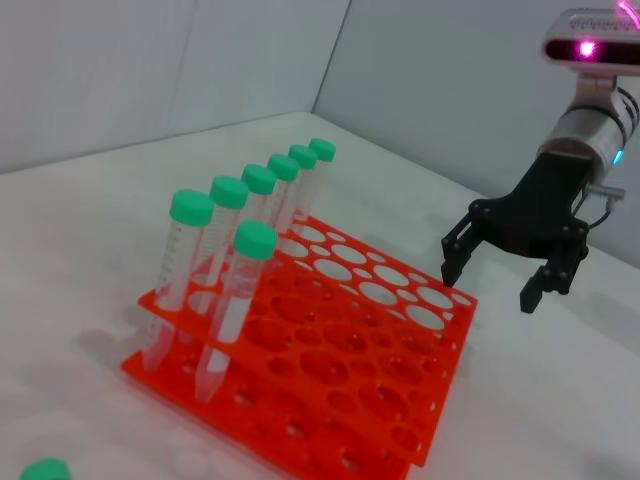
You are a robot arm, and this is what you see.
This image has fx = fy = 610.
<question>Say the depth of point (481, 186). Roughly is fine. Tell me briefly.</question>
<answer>Seen from the camera, point (481, 186) lies at a depth of 91 centimeters.</answer>
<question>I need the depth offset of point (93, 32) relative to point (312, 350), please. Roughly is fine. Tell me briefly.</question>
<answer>Point (93, 32) sits deeper in the scene than point (312, 350), by 16 centimeters.</answer>
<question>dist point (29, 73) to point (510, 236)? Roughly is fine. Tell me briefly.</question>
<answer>The distance separating point (29, 73) and point (510, 236) is roughly 38 centimeters.</answer>
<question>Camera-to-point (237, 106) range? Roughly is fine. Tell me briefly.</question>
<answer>Seen from the camera, point (237, 106) lies at a depth of 76 centimeters.</answer>
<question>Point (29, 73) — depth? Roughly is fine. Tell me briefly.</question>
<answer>The z-distance from the camera to point (29, 73) is 46 centimeters.</answer>
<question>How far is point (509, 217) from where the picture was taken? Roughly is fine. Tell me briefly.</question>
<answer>The estimated depth of point (509, 217) from the camera is 46 centimeters.</answer>
